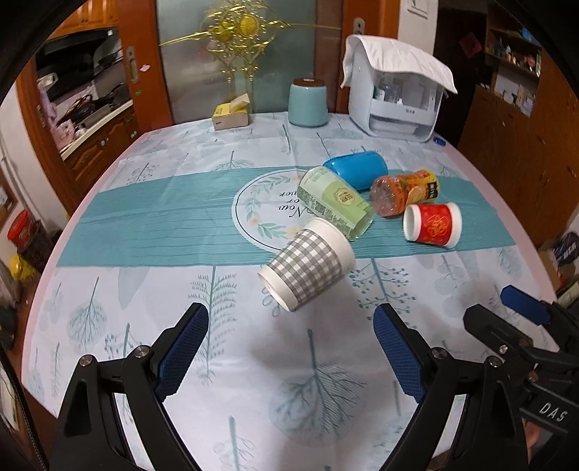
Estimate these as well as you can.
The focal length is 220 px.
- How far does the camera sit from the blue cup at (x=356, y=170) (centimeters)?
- 33.6 centimeters.
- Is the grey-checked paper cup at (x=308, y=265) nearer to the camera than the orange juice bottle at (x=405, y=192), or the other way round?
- The grey-checked paper cup.
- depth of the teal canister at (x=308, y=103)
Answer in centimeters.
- 50.6 centimeters.
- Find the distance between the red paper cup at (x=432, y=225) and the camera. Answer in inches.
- 10.3 inches.
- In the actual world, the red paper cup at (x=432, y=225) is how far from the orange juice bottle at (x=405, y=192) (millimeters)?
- 66 millimeters.
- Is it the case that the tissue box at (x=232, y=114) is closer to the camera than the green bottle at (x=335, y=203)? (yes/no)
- No.
